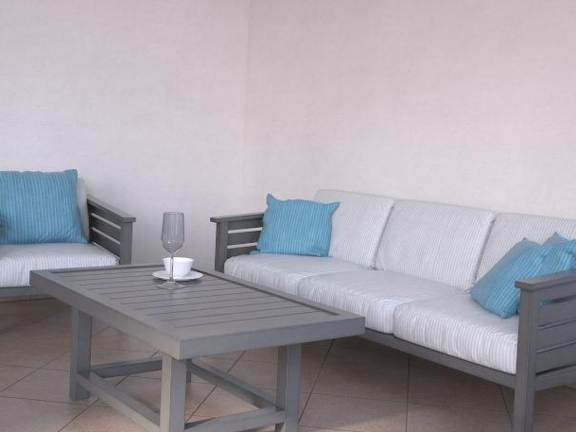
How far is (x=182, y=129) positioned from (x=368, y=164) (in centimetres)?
142

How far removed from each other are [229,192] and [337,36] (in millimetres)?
1428

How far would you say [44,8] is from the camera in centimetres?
496

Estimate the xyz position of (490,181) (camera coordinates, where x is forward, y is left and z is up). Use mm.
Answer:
(4116, -995, 173)

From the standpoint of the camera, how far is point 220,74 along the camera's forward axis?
18.8 feet

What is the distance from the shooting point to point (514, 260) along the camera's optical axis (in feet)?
10.9

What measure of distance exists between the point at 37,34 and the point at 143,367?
7.97 feet

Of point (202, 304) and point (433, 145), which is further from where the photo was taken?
point (433, 145)

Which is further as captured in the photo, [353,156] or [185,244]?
[185,244]

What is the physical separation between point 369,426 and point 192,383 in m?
0.83

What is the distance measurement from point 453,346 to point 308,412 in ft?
2.02

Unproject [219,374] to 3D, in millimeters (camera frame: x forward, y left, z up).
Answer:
(3349, 269, -626)

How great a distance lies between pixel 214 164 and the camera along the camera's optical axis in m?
5.77

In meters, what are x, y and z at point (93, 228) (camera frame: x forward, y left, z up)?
(5.30, 1.23, -0.08)

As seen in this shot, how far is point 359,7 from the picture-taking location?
4.87 metres

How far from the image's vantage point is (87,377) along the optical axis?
324 centimetres

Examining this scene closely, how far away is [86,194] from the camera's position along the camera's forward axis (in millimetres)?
5251

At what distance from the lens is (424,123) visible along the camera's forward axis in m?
4.47

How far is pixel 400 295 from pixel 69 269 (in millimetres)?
1409

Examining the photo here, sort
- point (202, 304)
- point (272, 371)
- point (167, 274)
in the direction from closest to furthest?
point (202, 304), point (167, 274), point (272, 371)

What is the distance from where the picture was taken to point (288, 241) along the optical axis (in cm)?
459

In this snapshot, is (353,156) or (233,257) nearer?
(233,257)

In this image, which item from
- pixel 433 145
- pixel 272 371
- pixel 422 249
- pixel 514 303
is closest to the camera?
pixel 514 303
